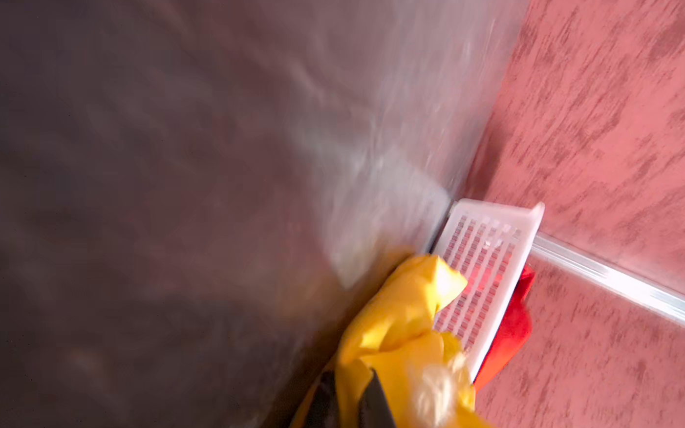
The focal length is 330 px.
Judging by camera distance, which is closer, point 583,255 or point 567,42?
point 567,42

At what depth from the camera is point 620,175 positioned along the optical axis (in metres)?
0.451

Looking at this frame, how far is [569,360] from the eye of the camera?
0.674 m

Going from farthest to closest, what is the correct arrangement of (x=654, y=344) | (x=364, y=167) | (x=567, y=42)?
(x=654, y=344), (x=567, y=42), (x=364, y=167)

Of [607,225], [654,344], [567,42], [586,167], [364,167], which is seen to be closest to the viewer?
[364,167]

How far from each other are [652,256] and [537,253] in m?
0.197

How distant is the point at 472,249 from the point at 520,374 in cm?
39.6

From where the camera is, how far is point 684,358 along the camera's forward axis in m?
0.641

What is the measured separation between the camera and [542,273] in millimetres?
733

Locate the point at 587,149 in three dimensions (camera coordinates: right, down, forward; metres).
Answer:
(0.337, -0.083, 0.443)

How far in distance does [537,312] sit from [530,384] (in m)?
0.135

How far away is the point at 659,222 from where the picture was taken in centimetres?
49.0

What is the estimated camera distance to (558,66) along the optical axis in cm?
36.4

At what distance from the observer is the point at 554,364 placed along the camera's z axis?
676 millimetres

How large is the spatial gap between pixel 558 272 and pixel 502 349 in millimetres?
357

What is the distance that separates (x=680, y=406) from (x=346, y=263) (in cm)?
89.0

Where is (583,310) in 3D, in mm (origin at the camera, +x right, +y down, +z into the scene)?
(512, 189, 696)

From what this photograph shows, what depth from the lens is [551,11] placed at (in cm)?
32.0

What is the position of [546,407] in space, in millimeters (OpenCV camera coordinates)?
(404, 355, 657)

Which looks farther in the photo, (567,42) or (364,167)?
(567,42)

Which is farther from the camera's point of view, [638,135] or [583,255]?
[583,255]

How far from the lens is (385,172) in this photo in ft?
0.289

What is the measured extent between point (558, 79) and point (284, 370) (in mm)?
442
